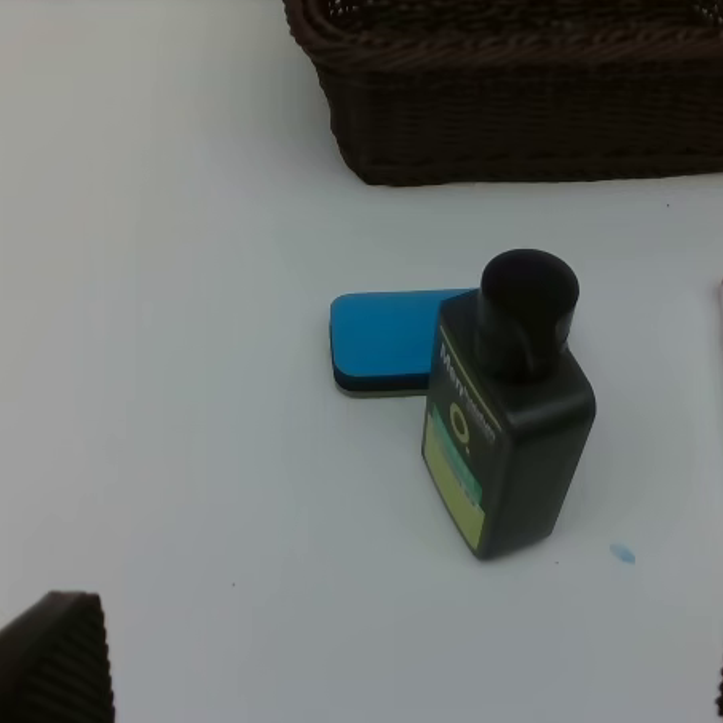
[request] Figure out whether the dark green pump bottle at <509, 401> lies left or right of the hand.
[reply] Right
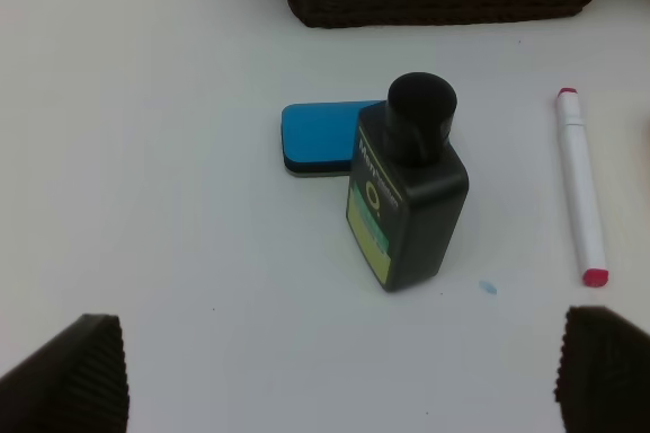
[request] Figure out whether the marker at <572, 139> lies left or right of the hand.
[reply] Right
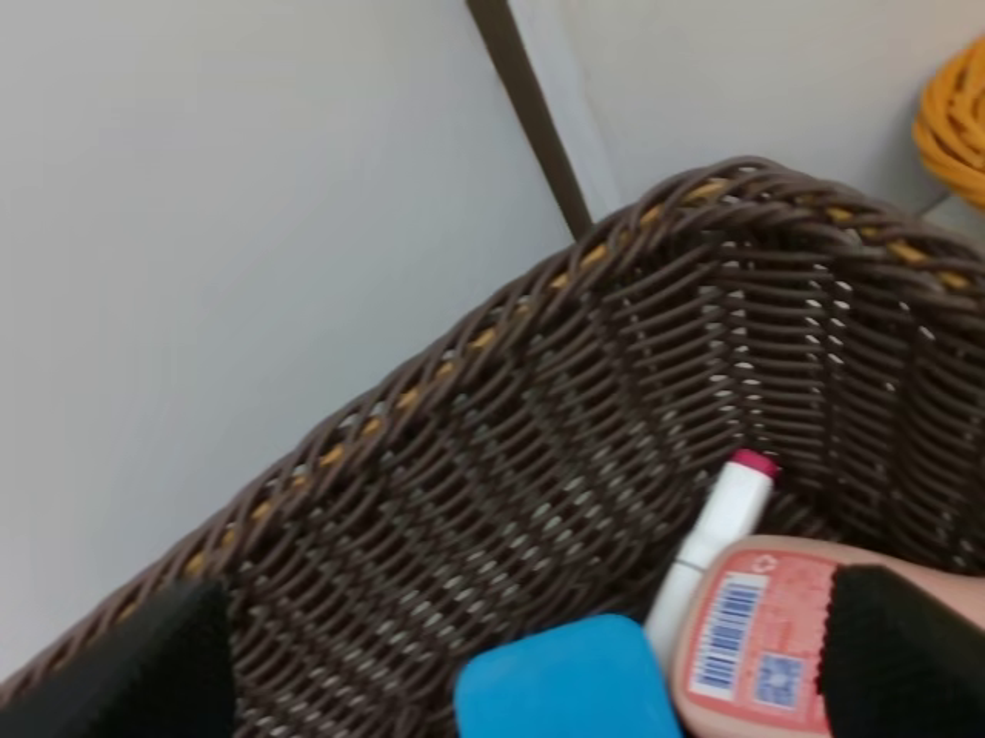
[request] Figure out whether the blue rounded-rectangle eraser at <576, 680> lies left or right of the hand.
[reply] Right
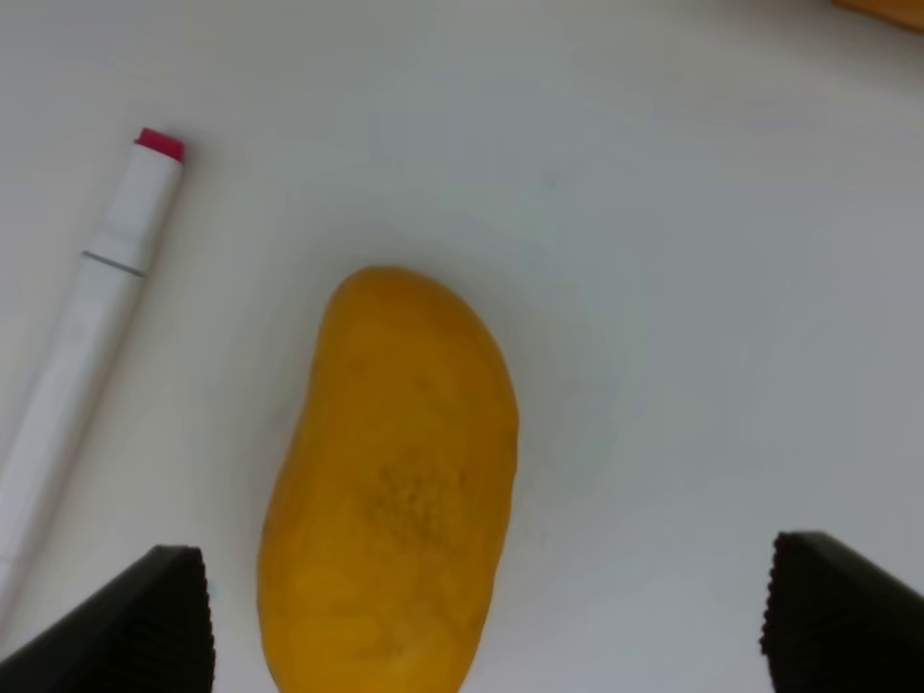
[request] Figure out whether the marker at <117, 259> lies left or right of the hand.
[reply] Left
